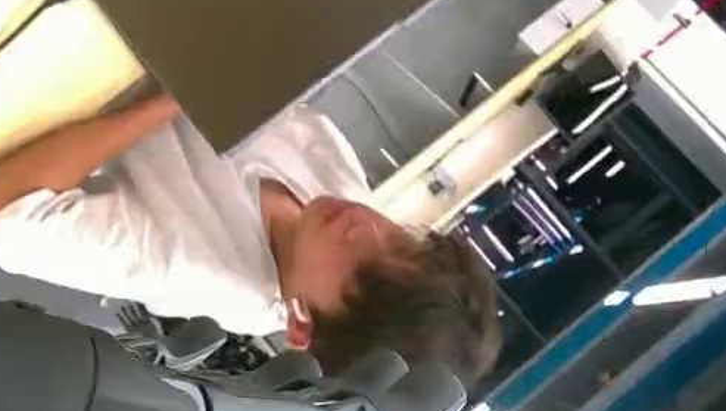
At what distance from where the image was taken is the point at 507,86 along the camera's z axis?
8.703 feet

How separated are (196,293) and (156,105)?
0.705 feet

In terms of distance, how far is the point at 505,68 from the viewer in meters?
2.783

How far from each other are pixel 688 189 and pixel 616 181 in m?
0.603

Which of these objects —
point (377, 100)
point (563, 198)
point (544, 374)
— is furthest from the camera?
point (563, 198)

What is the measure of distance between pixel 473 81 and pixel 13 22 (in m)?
2.373

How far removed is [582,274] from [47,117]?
6070mm

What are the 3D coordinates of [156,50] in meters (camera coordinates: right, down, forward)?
(-0.127, -0.095, 0.380)

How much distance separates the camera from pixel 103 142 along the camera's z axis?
0.656 metres

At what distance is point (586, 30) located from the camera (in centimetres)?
266.7

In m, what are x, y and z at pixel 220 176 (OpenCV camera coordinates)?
(-0.165, -0.034, 0.719)

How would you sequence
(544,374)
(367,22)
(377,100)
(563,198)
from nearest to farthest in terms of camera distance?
(367,22)
(377,100)
(544,374)
(563,198)

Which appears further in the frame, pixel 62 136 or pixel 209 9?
pixel 62 136

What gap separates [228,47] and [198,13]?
38 mm

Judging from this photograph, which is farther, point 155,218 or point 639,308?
point 639,308

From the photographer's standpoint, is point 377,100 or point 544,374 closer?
point 377,100

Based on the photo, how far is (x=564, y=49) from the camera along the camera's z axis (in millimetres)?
2664

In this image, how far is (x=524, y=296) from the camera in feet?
19.923

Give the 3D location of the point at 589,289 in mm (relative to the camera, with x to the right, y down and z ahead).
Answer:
(2068, 772, 6112)

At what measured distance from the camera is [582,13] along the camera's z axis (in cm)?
265.3

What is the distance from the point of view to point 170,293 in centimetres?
68.7

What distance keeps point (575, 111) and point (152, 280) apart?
2.785 metres

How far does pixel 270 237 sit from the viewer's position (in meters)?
0.723
